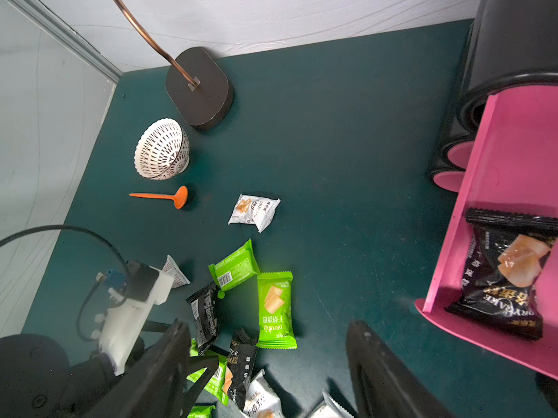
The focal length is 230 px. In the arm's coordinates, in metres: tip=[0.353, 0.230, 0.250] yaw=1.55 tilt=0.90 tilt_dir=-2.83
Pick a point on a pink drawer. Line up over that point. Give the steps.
Pink drawer: pixel (524, 130)
Spot straight below the gripper: (333, 315)
Error right in the picture ~ 0.167 m
Error up in the picture ~ 0.128 m
Picture right, in the arm's axes = (cos(yaw), sin(yaw)) = (cos(1.55), sin(1.55)) = (0.021, 1.000)
Picture up, in the arm's axes = (-sin(yaw), cos(yaw)) = (-1.000, 0.021)
Move = error right * picture right + error up * picture up = 0.167 * (0.021, 1.000) + 0.128 * (-1.000, 0.021) = (-0.124, 0.170) m
New position = tip + move = (0.353, 0.230) + (-0.124, 0.170) = (0.229, 0.400) m
Length of the move = sqrt((-0.124)**2 + 0.170**2) = 0.210 m
Lined up before the move (within 0.02 m)? 0.210 >= 0.02, so no
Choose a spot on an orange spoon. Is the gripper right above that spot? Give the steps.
Orange spoon: pixel (180, 197)
Spot straight below the gripper: (333, 315)
Error right in the picture ~ -0.263 m
Error up in the picture ~ 0.188 m
Picture right, in the arm's axes = (cos(yaw), sin(yaw)) = (cos(1.55), sin(1.55)) = (0.021, 1.000)
Picture up, in the arm's axes = (-sin(yaw), cos(yaw)) = (-1.000, 0.021)
Move = error right * picture right + error up * picture up = -0.263 * (0.021, 1.000) + 0.188 * (-1.000, 0.021) = (-0.194, -0.259) m
New position = tip + move = (0.353, 0.230) + (-0.194, -0.259) = (0.159, -0.029) m
Length of the move = sqrt((-0.194)**2 + (-0.259)**2) = 0.324 m
Lined up (within 0.02 m)? 0.324 >= 0.02, so no
